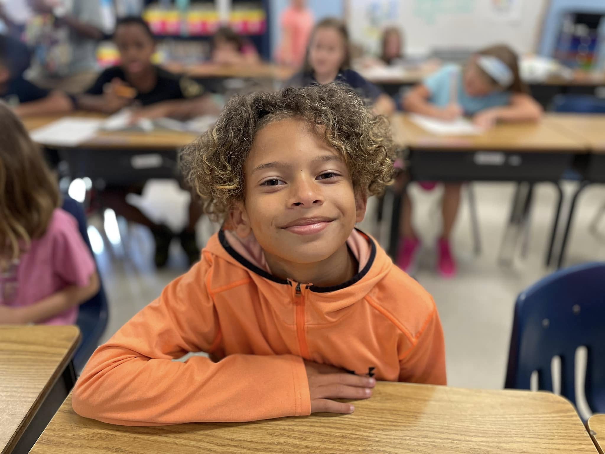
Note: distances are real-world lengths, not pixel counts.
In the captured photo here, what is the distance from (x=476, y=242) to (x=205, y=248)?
2236mm

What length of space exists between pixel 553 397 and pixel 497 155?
154cm

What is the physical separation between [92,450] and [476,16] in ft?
19.1

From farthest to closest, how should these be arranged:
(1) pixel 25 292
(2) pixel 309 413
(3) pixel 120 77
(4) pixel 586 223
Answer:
(4) pixel 586 223
(3) pixel 120 77
(1) pixel 25 292
(2) pixel 309 413

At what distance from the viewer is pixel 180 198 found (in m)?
3.35

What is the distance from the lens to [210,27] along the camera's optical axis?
5066 mm

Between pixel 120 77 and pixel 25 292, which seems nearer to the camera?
pixel 25 292

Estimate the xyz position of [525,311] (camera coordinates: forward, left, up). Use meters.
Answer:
(0.89, -0.44, -0.17)

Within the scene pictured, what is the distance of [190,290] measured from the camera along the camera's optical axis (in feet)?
2.54

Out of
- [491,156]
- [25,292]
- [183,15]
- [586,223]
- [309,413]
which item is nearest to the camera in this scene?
[309,413]

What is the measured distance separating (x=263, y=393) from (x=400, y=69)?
3.96 meters

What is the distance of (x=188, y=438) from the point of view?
2.11ft

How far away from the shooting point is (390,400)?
0.71 m

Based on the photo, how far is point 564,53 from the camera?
15.7 feet

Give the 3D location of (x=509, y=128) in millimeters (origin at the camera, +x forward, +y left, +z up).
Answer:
(2311, -1062, 503)

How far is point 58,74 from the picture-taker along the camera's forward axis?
317 centimetres

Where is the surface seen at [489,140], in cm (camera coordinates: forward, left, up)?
(208, -86, 40)

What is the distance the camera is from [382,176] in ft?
2.55

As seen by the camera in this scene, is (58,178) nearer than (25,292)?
No

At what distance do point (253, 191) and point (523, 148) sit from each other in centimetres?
174

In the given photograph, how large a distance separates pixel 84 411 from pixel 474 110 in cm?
239

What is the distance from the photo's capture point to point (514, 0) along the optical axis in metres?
5.13

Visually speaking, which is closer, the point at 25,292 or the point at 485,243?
the point at 25,292
